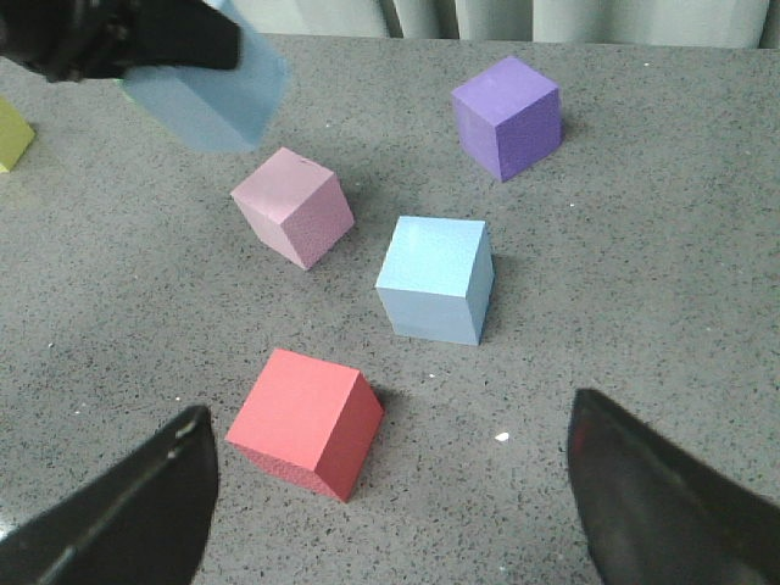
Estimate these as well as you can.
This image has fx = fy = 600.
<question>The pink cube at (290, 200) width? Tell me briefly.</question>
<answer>In reality, the pink cube at (290, 200) is 8.3 cm wide.</answer>
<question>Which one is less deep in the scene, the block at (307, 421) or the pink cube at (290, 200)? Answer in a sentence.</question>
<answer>Of the block at (307, 421) and the pink cube at (290, 200), nearest the camera position is the block.</answer>
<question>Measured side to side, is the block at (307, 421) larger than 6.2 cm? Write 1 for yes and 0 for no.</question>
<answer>1</answer>
